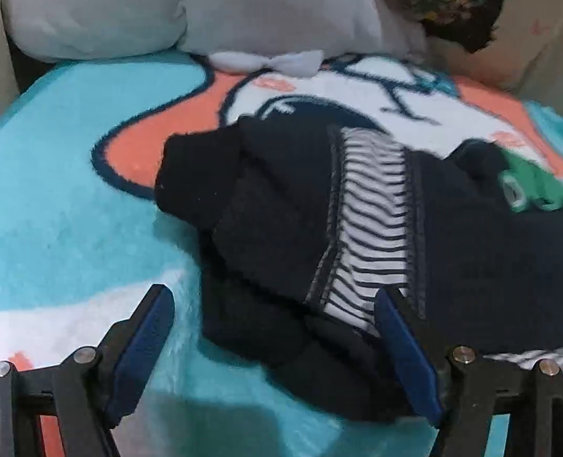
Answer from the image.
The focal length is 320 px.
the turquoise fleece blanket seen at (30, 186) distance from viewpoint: 0.14 m
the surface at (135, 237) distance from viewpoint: 0.14 m
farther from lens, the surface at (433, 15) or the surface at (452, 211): the surface at (433, 15)
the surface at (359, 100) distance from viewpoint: 0.25 m
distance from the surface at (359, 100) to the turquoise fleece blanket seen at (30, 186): 0.25 m
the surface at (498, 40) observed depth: 0.27 m
